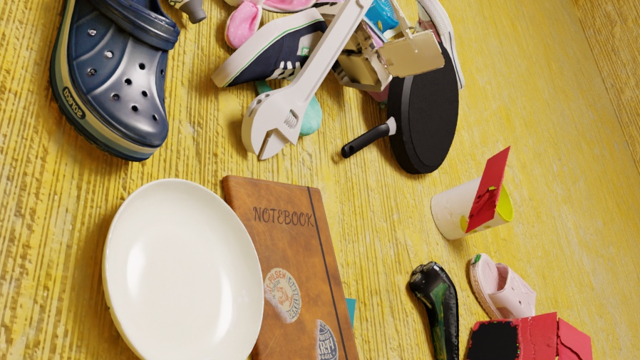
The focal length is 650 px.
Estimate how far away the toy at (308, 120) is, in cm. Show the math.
Endpoints: (259, 80), (313, 133)
Real span ~ 9.8 cm
Span in the image = sqrt((313 - 259)**2 + (133 - 80)**2) = 76 px
Depth = focal length * real span / span in the image = 650 * 9.8 / 76 = 83.8 cm
